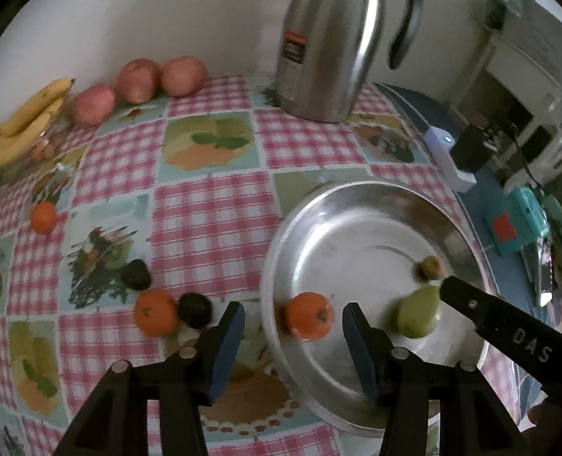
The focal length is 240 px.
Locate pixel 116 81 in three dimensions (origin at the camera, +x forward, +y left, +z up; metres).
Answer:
(0.264, 0.268, 0.242)

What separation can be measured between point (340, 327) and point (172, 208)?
0.186m

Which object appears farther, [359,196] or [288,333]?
[359,196]

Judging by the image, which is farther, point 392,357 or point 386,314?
point 386,314

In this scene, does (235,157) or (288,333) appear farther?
(235,157)

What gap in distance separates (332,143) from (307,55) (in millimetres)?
116

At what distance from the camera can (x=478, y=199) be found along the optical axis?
0.284m

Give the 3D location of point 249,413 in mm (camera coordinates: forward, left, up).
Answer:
(138, 25, -138)

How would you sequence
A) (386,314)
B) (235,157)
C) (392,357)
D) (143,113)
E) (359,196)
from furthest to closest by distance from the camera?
(143,113) > (235,157) > (359,196) > (386,314) > (392,357)

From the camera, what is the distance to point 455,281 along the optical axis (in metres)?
0.123

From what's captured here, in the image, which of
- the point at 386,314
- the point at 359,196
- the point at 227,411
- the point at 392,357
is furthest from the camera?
the point at 359,196

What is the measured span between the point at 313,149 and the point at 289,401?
0.258m

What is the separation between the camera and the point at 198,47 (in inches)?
11.66

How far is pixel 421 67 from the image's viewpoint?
376 mm

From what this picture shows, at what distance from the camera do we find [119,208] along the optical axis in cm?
20.8

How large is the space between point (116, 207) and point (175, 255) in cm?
9.6

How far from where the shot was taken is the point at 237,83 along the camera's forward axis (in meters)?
0.338

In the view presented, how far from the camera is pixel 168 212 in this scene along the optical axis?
21.2cm

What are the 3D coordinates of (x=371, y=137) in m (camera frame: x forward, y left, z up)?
(0.300, -0.124, 0.129)

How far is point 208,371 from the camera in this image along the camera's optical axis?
2.66 inches

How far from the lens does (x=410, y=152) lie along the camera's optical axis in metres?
0.300

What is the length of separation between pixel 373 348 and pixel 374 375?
1.2 cm

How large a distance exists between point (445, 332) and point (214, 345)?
0.220 metres
